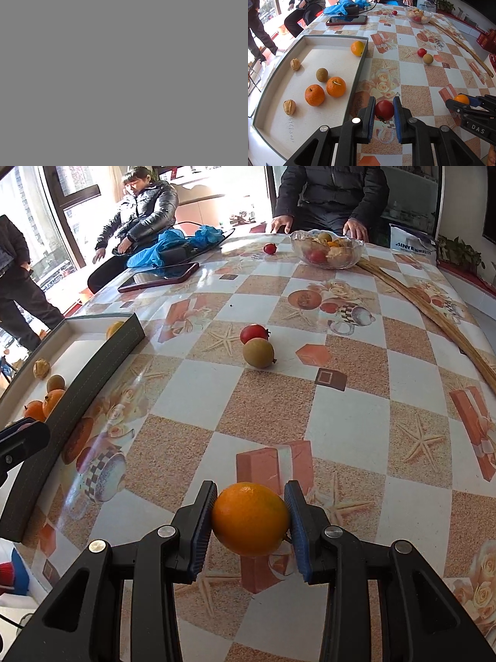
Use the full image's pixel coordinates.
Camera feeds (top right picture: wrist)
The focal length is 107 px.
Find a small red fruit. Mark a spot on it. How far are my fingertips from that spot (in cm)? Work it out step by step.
Where the fingertips would meet: pixel (383, 101), depth ≈ 13.1 cm
Small red fruit: pixel (384, 109), depth ≈ 10.0 cm
Ahead = object depth - fingertip depth = 10.0 - 13.1 = -3.1 cm
Right of the fingertips ≈ 0.0 cm
Down from the fingertips ≈ 0.1 cm
Straight-line distance = sqrt(ahead^2 + right^2 + down^2) = sqrt((-3.1)^2 + 0.0^2 + 0.1^2) = 3.1 cm
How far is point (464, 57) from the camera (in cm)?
30.6
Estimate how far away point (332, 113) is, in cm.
15.5
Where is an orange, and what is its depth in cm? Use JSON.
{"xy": [461, 99], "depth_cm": 15.1}
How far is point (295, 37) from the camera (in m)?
1.003
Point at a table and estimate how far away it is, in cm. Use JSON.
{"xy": [414, 76], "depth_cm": 22.9}
